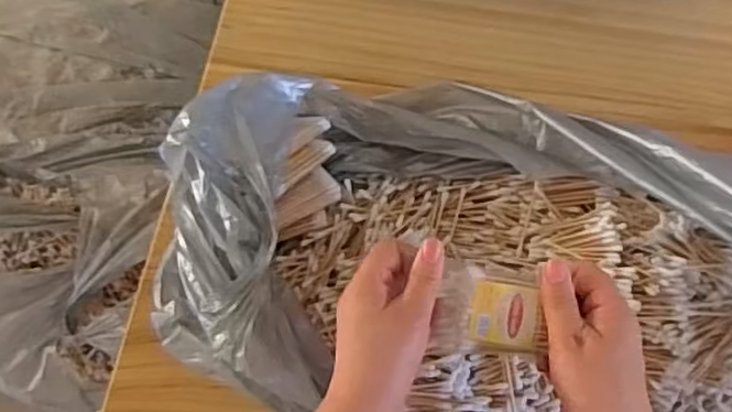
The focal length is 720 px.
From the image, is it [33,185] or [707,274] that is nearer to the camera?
[707,274]

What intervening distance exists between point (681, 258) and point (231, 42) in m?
0.457

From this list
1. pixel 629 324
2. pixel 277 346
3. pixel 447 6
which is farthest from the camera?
pixel 447 6

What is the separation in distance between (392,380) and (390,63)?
370 millimetres

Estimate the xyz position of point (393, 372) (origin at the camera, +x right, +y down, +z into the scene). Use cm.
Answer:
(1.7, 10.3, 43.9)

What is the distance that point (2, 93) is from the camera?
46.25 inches

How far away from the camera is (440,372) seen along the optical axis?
1.849 feet

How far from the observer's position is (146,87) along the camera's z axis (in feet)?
3.852

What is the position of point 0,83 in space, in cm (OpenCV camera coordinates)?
(-56.7, -18.9, 117.5)

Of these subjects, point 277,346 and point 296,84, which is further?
point 296,84

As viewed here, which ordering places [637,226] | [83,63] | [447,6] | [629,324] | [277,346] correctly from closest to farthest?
[629,324] < [277,346] < [637,226] < [447,6] < [83,63]

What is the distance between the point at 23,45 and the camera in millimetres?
1174

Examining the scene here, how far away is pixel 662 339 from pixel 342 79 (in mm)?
376

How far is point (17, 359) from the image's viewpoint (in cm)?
91.8

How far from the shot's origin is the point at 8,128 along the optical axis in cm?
117.1

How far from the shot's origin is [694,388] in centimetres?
55.1

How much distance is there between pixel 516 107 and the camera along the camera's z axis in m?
0.608

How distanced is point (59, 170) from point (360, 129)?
1.876ft

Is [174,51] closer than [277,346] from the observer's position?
No

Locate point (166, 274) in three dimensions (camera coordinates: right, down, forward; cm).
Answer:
(-16.1, 5.7, 59.6)

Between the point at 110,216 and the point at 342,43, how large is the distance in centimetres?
42.8

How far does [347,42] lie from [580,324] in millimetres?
395

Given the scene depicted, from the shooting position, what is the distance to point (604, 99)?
692 millimetres
